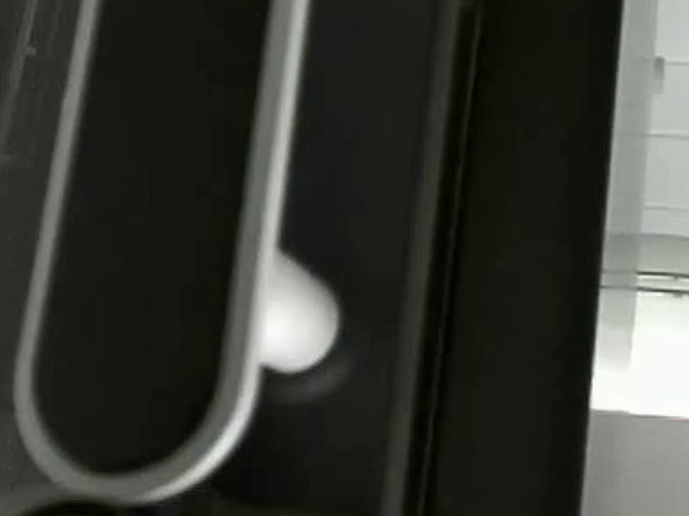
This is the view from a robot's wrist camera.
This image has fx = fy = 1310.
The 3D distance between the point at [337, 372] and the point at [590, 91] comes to 0.071 m.
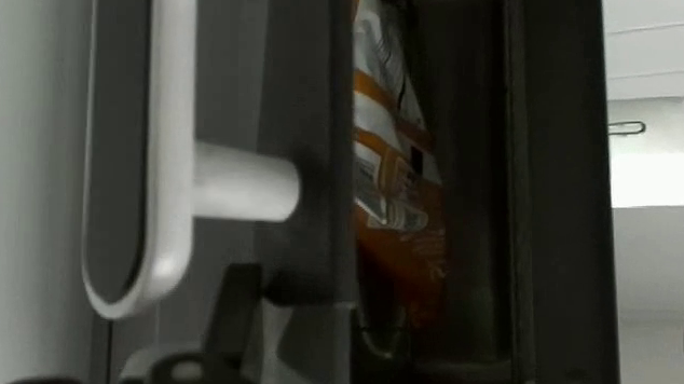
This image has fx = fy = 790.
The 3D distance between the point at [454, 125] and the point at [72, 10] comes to 0.247 m.
